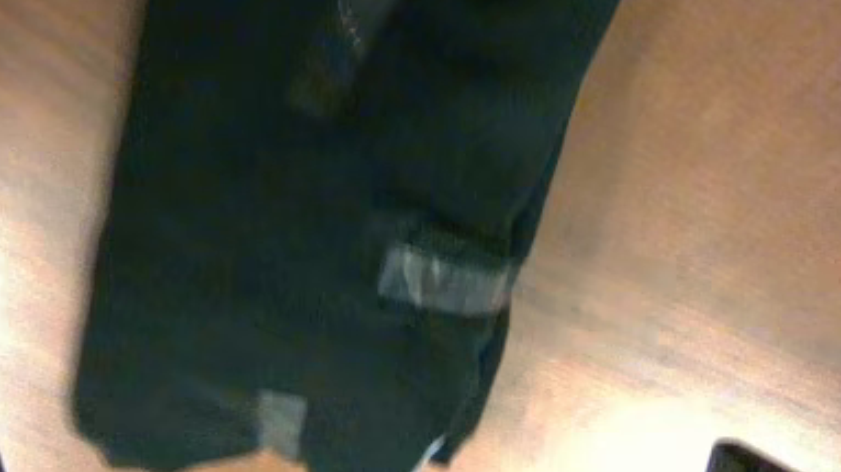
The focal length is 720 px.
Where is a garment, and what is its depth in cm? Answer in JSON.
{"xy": [363, 53], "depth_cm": 19.1}
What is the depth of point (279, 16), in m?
0.20
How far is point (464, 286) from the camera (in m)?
0.20
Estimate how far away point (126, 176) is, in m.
0.24
